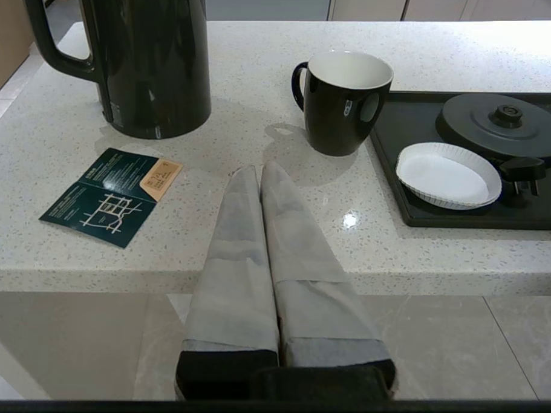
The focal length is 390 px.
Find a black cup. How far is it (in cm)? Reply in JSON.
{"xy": [349, 76], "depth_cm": 45.6}
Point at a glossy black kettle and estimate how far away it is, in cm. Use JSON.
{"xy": [145, 64], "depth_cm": 43.1}
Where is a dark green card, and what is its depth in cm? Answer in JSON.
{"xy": [104, 206], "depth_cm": 40.2}
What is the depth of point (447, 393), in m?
1.032
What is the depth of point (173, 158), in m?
0.466
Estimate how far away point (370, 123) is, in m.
0.432
